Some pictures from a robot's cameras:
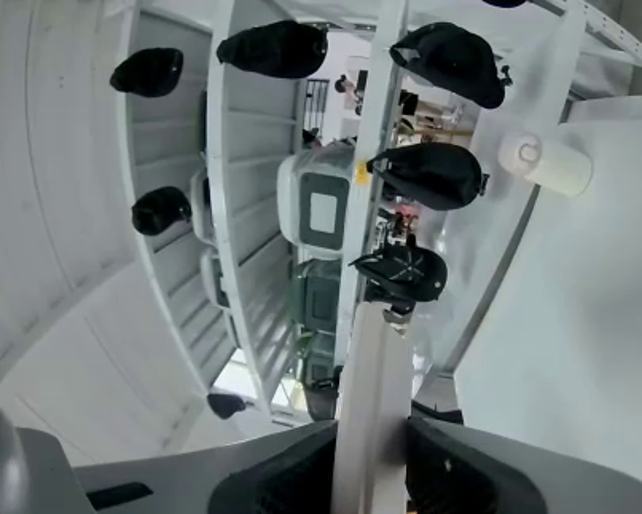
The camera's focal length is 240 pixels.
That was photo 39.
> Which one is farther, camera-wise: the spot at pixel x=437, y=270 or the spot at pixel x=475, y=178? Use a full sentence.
Comparing the spot at pixel x=475, y=178 and the spot at pixel x=437, y=270, the more distant object is the spot at pixel x=437, y=270.
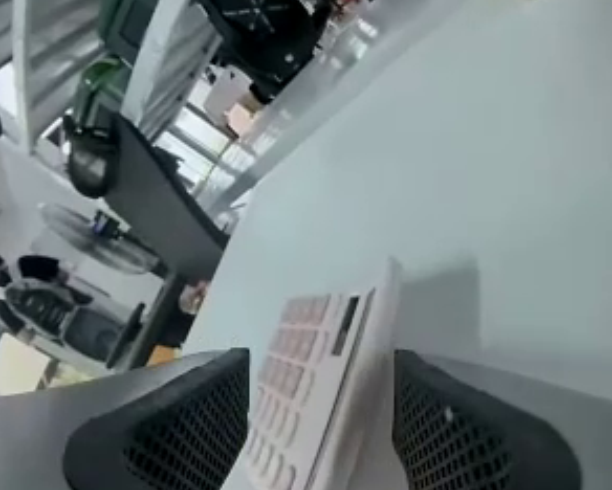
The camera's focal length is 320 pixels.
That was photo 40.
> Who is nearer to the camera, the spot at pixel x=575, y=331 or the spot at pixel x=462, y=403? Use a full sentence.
Of the spot at pixel x=575, y=331 and the spot at pixel x=462, y=403, the one in front from the camera's view is the spot at pixel x=462, y=403.
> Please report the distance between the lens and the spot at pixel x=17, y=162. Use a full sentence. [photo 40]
Measured from the camera, the spot at pixel x=17, y=162 is 126.5 in away.
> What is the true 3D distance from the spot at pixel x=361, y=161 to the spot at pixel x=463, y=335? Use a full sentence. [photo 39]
Between the spot at pixel x=361, y=161 and the spot at pixel x=463, y=335, the distance is 24.2 in.
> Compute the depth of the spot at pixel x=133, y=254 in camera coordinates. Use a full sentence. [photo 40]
Seen from the camera, the spot at pixel x=133, y=254 lies at a depth of 73.6 in.
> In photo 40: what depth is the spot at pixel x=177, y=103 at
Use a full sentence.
From the lens, the spot at pixel x=177, y=103 is about 50.6 in away.
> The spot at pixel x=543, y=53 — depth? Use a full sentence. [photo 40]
The camera sees the spot at pixel x=543, y=53 at a depth of 6.0 in.
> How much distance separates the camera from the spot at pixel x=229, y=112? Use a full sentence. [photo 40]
The camera's distance to the spot at pixel x=229, y=112 comes out to 106.0 in.
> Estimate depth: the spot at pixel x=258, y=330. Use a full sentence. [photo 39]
The camera is separated from the spot at pixel x=258, y=330 by 43.3 in.
